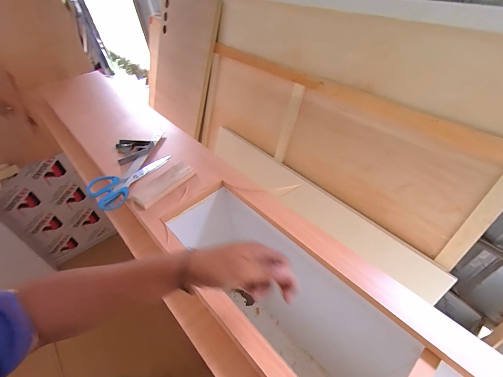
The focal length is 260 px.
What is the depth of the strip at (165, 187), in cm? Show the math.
Edge pixels: (134, 202), (188, 164)
Real span ≈ 15.5 cm
Span in pixels = √((188 - 134)² + (202 - 164)²) = 66 px
Distance from the camera = focal length · real span / span in pixels = 260 · 15.5 / 66 = 61.1 cm
